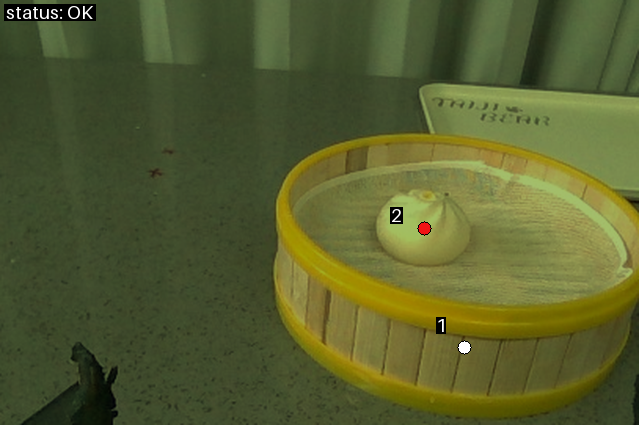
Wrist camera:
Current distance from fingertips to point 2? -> Distance is 276mm.
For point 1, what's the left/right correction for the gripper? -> 63mm to the right, more or less.
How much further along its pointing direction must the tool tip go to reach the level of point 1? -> Around 157mm to go.
